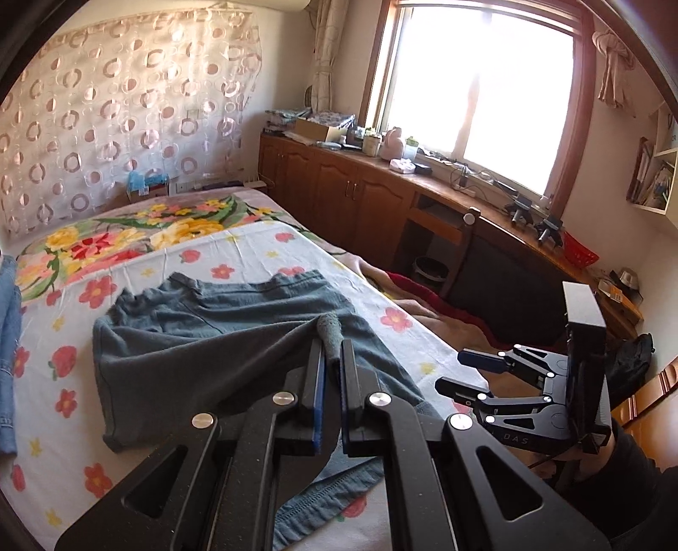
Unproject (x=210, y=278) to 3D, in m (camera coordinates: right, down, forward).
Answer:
(-0.169, -0.015, 0.340)

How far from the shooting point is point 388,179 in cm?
126.6

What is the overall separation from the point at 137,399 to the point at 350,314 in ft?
0.81

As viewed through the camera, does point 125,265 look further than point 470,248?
No

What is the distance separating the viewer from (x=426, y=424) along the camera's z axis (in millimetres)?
68

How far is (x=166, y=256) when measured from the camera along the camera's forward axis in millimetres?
354

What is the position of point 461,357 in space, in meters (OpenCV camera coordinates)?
(0.135, 0.072, 0.249)

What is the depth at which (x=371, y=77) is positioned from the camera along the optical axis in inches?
56.33

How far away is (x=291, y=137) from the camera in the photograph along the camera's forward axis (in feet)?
5.43

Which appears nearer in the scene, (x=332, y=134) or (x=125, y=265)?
(x=125, y=265)

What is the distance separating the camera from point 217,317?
11.01 inches

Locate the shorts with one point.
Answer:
[212, 352]

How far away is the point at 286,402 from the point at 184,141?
6.778 feet

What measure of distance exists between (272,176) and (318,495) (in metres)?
2.12

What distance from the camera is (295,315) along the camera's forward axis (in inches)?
12.12

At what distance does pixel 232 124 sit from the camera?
1630 millimetres

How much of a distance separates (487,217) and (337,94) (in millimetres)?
1521

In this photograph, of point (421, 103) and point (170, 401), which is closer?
point (170, 401)
